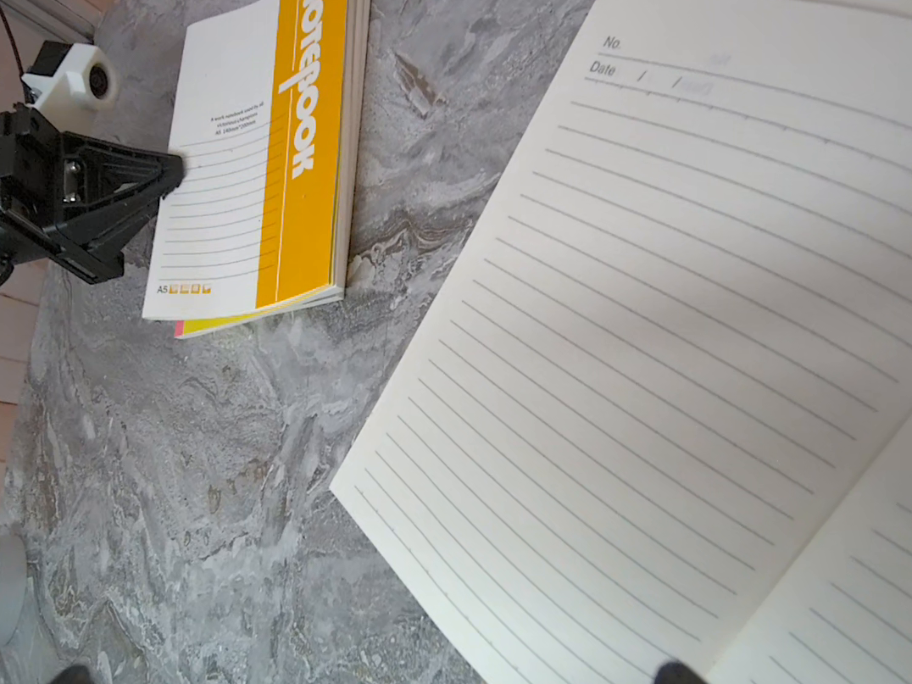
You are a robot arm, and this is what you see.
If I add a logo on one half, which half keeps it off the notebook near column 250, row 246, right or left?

right

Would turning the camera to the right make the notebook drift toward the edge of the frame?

yes

